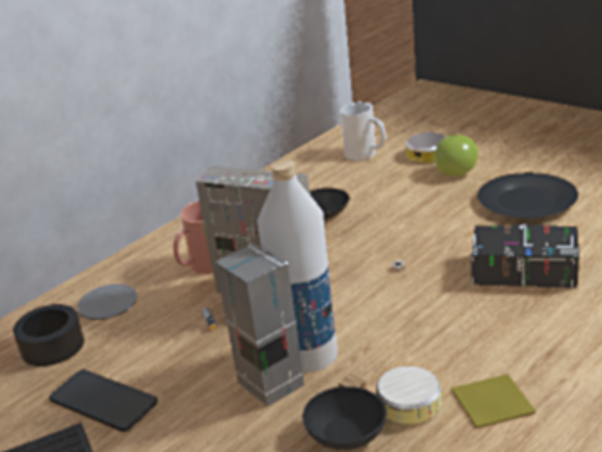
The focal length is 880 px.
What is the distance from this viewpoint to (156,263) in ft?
5.19

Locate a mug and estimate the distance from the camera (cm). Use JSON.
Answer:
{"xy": [360, 131], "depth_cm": 182.3}

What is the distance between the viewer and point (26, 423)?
1.23m

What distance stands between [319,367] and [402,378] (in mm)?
139

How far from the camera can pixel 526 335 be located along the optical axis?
1.29 m

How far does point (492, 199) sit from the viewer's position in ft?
5.34

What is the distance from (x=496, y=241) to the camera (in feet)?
4.62

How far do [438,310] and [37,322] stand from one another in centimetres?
64.1

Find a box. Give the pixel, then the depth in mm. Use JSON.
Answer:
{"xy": [261, 322], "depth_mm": 1143}

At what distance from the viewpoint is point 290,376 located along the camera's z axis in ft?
3.98

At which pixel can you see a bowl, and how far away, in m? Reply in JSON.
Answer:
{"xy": [329, 201], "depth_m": 1.695}

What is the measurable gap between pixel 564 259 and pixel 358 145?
0.60 meters

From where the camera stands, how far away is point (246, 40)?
2079mm

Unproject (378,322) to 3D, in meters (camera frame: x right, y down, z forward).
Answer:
(0.119, 0.148, 1.351)

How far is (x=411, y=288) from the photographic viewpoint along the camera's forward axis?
1.42m

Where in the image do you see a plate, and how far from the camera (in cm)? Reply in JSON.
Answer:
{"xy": [528, 194], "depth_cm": 164.0}

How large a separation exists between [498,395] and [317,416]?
0.24m

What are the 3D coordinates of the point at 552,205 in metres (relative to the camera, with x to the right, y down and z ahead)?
(0.444, -0.036, 1.596)
